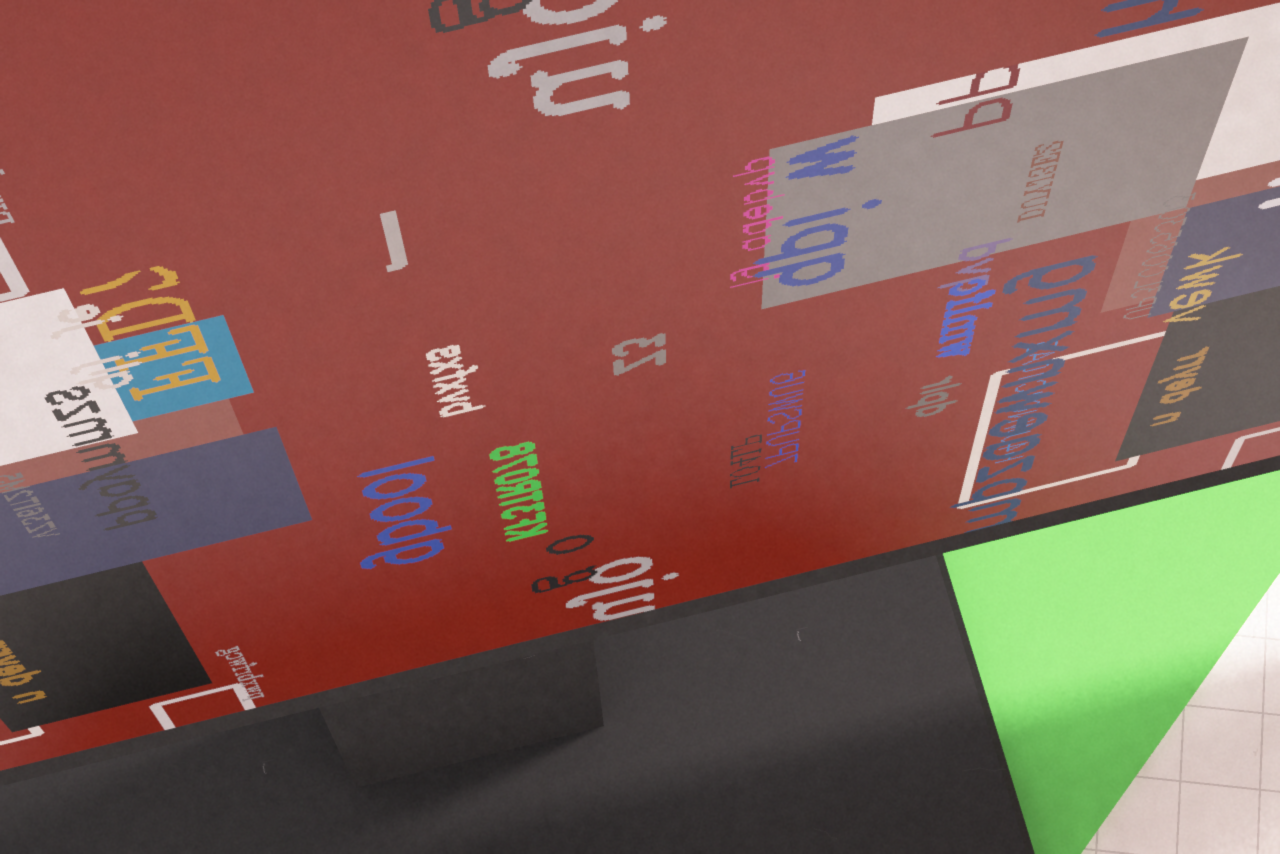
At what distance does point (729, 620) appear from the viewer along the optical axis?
62.6 centimetres

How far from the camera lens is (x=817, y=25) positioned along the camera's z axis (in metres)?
0.325

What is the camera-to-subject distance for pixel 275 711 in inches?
20.35

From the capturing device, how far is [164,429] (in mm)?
385

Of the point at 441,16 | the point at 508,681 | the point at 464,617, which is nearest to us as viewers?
the point at 441,16

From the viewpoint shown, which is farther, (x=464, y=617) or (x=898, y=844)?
(x=898, y=844)

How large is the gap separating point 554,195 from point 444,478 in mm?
89

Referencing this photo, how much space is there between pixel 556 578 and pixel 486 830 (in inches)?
5.52

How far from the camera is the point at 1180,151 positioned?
0.384 metres

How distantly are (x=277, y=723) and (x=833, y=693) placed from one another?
0.121m

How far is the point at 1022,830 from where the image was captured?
1.997ft

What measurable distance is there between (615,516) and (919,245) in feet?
0.303

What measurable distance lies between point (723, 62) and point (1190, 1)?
0.195 feet

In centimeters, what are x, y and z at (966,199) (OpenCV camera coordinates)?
(4.4, -3.0, 38.1)

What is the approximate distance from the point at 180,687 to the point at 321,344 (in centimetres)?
13.4

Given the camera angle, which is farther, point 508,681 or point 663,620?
point 508,681

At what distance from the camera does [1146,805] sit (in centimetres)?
62.1

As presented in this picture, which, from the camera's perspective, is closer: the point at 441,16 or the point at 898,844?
the point at 441,16

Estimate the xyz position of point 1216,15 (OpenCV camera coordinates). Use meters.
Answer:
(0.071, -0.050, 0.349)

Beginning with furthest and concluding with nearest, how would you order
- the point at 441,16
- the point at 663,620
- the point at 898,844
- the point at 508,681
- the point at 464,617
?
the point at 898,844 → the point at 508,681 → the point at 663,620 → the point at 464,617 → the point at 441,16

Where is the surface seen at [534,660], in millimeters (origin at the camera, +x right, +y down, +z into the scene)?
(-21, 46, 561)

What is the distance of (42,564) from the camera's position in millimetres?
420

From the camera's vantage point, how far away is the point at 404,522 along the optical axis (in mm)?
442
